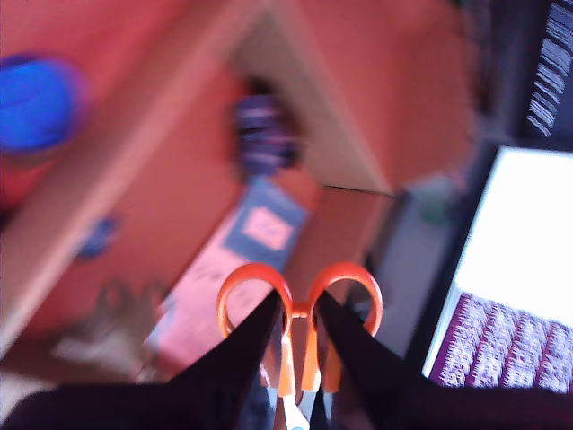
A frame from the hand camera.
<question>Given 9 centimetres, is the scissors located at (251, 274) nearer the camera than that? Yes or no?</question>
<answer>no</answer>
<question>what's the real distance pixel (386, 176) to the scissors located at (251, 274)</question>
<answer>As the crow flies, pixel (386, 176) to the scissors located at (251, 274) is 24.3 centimetres.</answer>
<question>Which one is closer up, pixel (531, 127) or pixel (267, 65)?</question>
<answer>Between pixel (531, 127) and pixel (267, 65), the one closer to the camera is pixel (267, 65).</answer>
